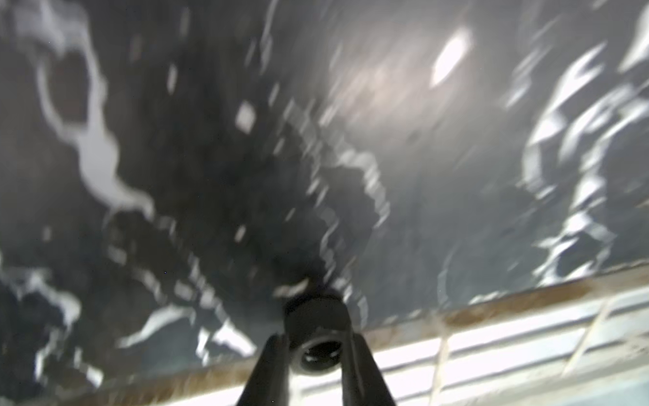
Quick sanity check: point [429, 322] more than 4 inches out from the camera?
yes
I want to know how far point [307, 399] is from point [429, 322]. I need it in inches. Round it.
2 inches
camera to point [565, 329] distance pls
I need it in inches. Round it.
6 inches
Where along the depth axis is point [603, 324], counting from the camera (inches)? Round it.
6 inches
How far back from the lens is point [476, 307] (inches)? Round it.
6 inches
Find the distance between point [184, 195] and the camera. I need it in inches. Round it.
3 inches
